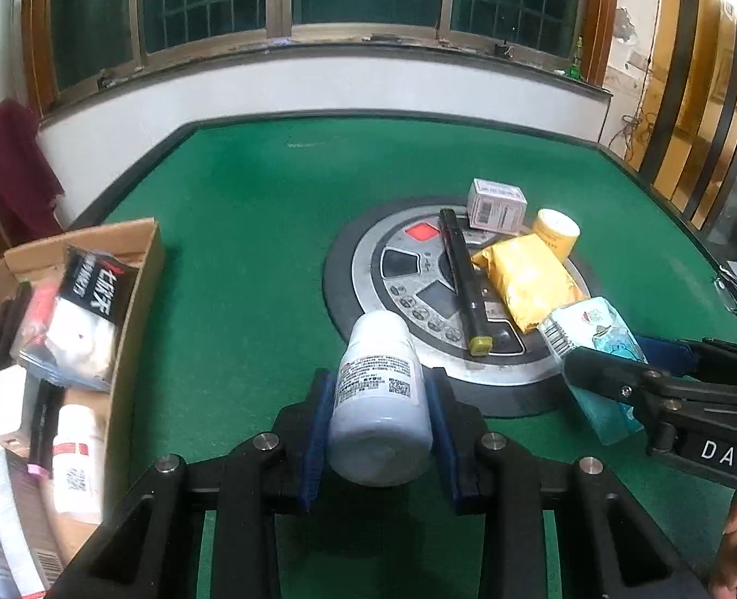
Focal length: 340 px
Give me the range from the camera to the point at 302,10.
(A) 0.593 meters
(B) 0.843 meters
(B) 0.843 meters

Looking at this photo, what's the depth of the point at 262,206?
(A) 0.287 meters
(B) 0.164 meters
(A) 0.287 meters

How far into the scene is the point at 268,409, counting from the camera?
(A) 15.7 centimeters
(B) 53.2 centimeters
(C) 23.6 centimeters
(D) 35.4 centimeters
(A) 15.7 centimeters

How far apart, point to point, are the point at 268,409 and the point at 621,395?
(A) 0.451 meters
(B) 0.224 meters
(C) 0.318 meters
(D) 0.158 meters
(D) 0.158 meters

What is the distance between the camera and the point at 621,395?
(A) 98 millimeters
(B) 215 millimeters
(A) 98 millimeters

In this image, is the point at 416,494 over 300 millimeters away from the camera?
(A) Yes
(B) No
(B) No

